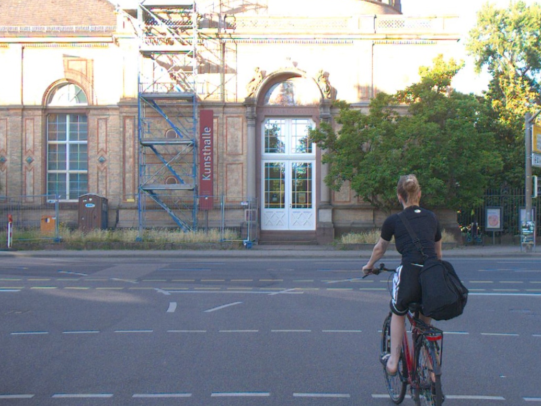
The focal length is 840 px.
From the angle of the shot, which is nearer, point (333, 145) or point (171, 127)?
point (333, 145)

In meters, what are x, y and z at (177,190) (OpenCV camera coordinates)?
(-4.28, -0.57, 39.08)

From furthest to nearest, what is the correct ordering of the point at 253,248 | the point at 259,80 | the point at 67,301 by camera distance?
the point at 259,80
the point at 253,248
the point at 67,301

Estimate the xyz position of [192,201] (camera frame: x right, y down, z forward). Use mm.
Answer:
(-3760, -83, 40980)

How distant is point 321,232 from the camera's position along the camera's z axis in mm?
40048

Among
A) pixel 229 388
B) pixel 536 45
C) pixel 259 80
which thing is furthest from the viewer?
pixel 536 45

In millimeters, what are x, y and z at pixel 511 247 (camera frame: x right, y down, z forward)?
(11019, 1918, 38114)

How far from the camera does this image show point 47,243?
120ft

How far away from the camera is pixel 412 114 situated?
4074 centimetres

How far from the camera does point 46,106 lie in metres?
42.3

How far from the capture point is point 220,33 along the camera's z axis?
4083cm

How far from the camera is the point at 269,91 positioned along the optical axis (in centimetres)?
4096

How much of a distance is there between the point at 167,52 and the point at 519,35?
45.0m

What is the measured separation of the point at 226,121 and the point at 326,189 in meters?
5.80

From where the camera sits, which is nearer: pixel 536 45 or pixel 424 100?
pixel 424 100

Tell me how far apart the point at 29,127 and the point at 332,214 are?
612 inches

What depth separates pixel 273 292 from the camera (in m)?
17.0

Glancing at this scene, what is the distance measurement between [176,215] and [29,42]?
11.0 m

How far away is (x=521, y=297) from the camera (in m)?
15.9

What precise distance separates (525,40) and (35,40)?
4752 centimetres

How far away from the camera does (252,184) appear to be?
133 ft

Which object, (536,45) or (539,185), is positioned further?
(536,45)

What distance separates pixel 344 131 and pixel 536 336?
2640 centimetres
